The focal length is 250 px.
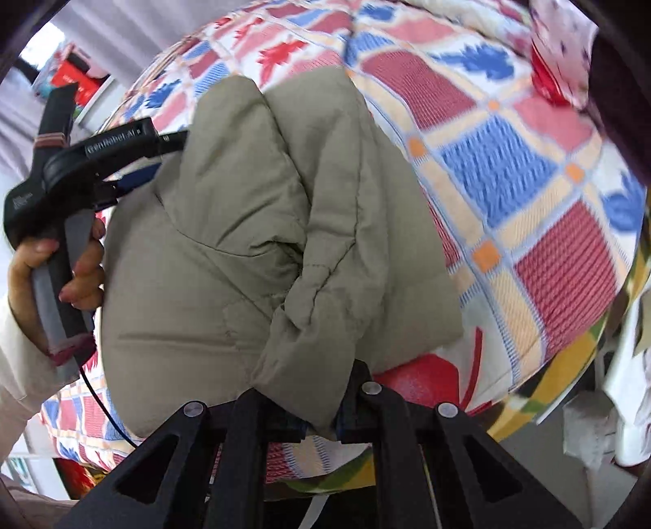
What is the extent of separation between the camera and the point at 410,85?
0.195 meters

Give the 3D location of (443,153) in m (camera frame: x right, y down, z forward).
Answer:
(0.110, -0.110, 0.182)

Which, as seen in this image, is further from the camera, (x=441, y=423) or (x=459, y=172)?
(x=459, y=172)

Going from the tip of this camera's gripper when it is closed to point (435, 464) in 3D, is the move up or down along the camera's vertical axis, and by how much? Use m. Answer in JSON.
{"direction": "down", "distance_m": 0.019}

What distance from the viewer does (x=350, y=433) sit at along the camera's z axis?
2.56 inches

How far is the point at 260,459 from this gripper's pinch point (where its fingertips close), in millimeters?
80

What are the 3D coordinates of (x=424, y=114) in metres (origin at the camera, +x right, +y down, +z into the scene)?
(0.104, -0.160, 0.190)

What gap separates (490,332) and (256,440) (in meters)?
0.154

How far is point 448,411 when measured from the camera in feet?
0.215

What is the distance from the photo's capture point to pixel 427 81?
0.647 ft

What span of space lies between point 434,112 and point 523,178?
4.24 inches

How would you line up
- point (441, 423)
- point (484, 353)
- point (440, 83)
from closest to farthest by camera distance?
point (441, 423) → point (484, 353) → point (440, 83)

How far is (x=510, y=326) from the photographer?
130mm

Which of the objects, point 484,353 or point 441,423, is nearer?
point 441,423

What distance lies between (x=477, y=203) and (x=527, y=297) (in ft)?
0.268

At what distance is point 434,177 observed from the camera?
0.182m

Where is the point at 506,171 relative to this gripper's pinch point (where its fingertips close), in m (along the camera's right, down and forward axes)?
(0.158, -0.128, 0.024)

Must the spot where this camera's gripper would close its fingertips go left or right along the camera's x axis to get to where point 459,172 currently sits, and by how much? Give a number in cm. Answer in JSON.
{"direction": "right", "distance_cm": 11.7}

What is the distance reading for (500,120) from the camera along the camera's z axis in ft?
0.535

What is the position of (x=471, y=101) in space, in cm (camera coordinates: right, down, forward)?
(16.6, -19.2, 18.2)

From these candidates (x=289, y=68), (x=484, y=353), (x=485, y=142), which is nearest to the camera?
(x=484, y=353)

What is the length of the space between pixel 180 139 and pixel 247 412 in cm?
19.4

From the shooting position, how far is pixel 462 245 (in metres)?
0.161

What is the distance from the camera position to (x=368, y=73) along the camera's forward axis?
22.2cm

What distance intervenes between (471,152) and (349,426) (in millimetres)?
226

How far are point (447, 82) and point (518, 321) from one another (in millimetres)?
265

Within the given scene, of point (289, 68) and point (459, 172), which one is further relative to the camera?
point (289, 68)
